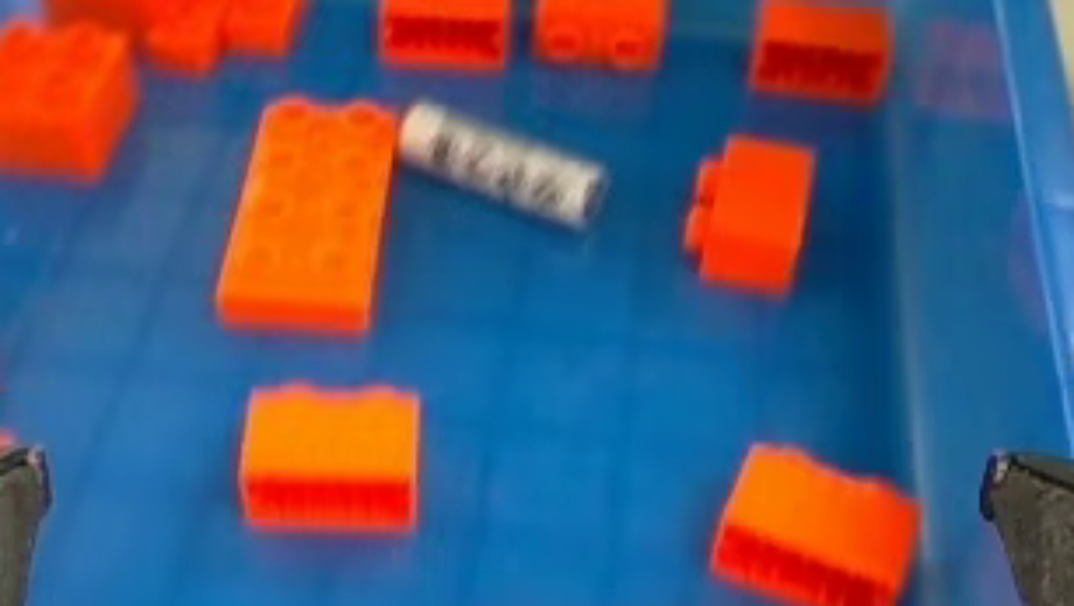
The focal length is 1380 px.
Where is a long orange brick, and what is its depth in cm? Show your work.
Position in the image: (309, 208)
Opposite edges: (238, 204), (383, 228)
Span in pixels = sqrt((383 - 238)^2 + (228 - 204)^2) = 147 px
Actual span: about 3.0 cm
Depth = focal length * actual span / span in pixels = 1380 * 3.0 / 147 = 28.2 cm
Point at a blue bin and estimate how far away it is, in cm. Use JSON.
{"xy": [1037, 246], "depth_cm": 21.5}
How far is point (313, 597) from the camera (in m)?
0.24
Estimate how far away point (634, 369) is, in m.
0.27
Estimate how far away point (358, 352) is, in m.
0.27
